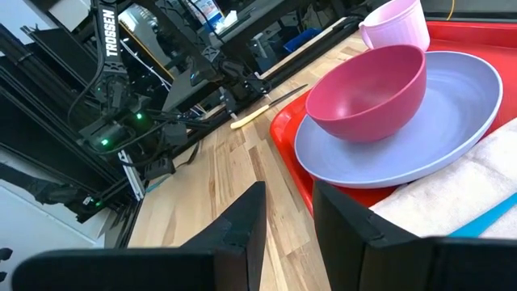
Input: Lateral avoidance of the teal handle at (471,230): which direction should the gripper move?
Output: left
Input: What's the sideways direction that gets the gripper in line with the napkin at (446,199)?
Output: right
